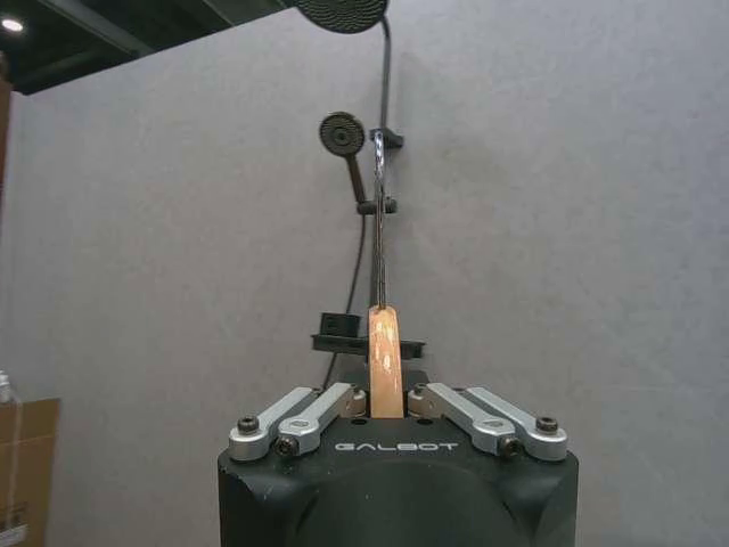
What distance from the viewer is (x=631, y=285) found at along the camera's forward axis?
924mm

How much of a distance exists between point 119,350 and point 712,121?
1864mm

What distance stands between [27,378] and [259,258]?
134.2cm

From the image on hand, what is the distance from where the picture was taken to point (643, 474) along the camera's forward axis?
0.886 metres

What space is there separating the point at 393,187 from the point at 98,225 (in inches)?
50.43

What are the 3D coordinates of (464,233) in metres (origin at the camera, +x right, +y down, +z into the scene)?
(0.256, -0.106, 1.082)

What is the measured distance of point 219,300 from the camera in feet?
4.559

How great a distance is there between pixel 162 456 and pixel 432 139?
1.289 m

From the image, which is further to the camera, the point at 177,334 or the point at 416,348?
the point at 177,334

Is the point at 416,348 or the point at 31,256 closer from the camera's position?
the point at 416,348

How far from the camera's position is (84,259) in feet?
5.856

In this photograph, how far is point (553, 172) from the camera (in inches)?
39.68

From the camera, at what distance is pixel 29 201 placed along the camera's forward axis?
2025 millimetres

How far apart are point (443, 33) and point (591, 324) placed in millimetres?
816

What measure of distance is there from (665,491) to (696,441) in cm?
11.7

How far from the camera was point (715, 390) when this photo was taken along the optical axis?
84.9 cm

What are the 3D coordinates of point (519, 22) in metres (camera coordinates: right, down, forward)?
(0.393, -0.621, 1.071)

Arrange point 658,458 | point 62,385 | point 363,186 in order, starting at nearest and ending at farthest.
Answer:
point 658,458, point 363,186, point 62,385

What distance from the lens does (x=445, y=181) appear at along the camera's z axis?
111.3cm

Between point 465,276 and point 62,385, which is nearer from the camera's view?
point 465,276

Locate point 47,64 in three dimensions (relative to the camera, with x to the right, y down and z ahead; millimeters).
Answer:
(-2142, -1459, 3018)

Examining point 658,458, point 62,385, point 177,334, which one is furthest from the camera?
point 62,385

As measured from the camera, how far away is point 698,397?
0.859m
